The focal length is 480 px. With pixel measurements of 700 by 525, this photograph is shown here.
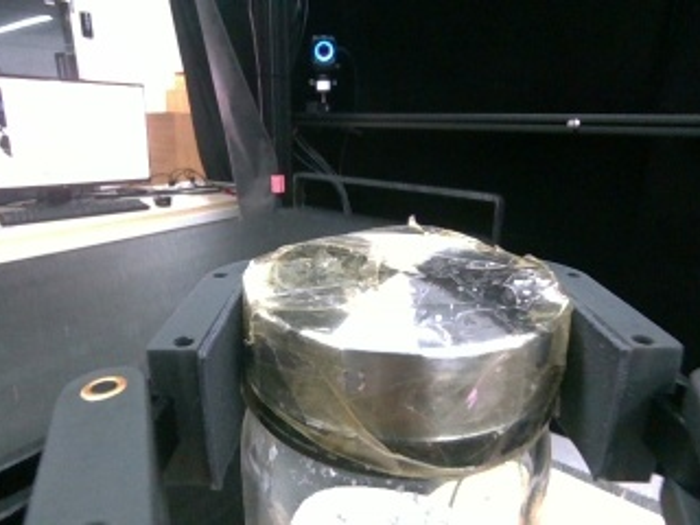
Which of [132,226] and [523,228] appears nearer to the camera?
[523,228]

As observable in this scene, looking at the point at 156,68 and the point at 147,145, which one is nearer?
the point at 147,145

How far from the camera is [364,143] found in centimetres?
154.6

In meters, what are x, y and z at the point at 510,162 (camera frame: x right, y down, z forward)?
(0.409, -0.254, 1.214)

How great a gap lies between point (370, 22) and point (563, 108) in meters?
0.608

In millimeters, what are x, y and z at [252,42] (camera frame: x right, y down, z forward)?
(-294, -664, 1430)

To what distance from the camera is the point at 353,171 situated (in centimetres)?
161.7

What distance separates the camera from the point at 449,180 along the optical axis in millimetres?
1364

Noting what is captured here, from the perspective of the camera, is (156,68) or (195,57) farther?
(156,68)

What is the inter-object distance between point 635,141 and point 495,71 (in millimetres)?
363

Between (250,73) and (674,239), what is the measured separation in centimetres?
122.0

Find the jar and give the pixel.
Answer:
(403, 362)

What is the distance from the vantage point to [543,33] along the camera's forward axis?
3.520 feet

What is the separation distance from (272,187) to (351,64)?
453 mm

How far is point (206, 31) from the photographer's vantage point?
1.370 m

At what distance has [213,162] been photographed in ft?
6.347

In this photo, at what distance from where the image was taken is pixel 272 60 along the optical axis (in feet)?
4.566

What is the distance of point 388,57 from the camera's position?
1352 mm
